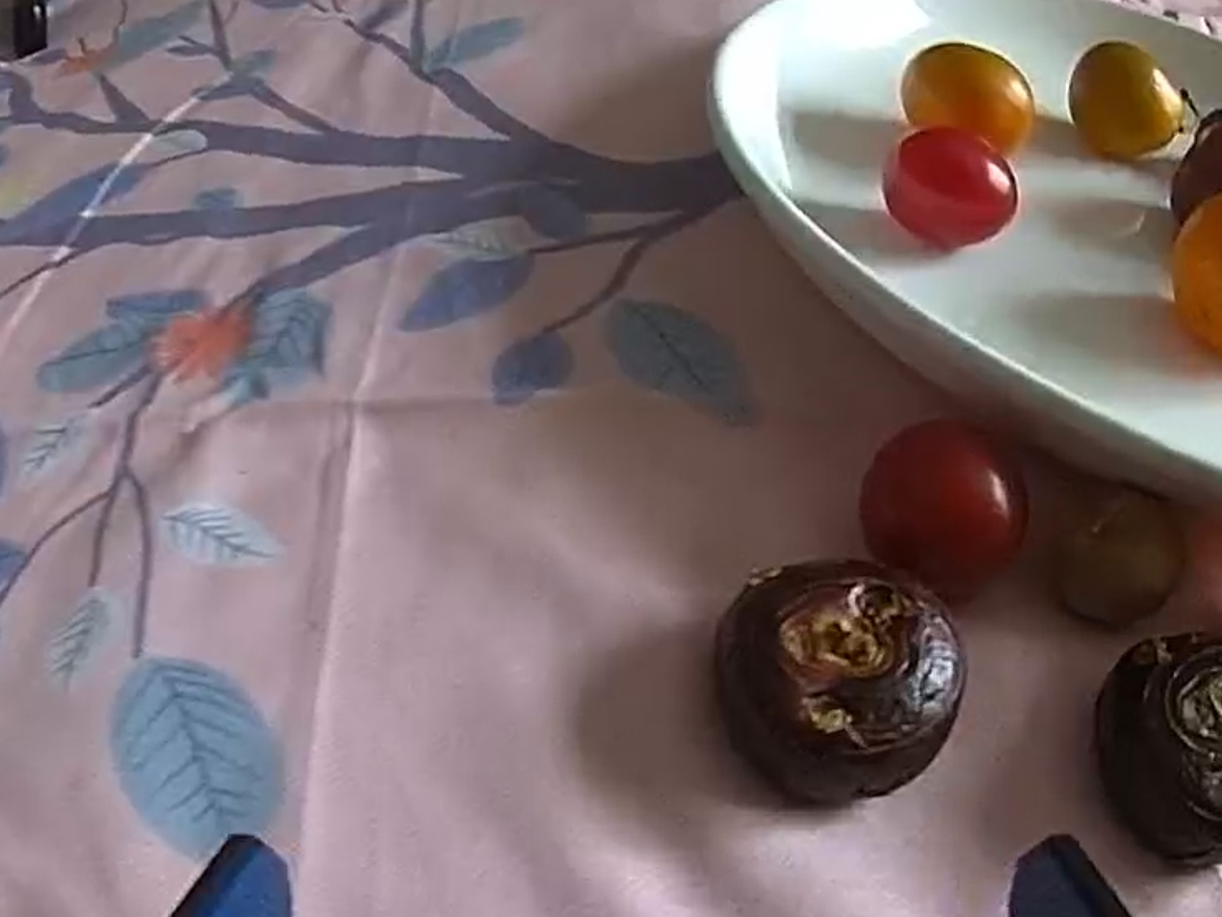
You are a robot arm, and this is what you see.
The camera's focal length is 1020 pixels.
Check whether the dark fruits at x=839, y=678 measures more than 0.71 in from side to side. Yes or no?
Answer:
Yes.
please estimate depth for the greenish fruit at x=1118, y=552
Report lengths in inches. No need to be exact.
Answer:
Approx. 7 in.
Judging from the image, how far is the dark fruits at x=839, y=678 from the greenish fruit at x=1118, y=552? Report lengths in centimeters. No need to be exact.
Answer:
Approx. 6 cm.
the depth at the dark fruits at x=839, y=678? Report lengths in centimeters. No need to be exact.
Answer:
Approx. 15 cm.
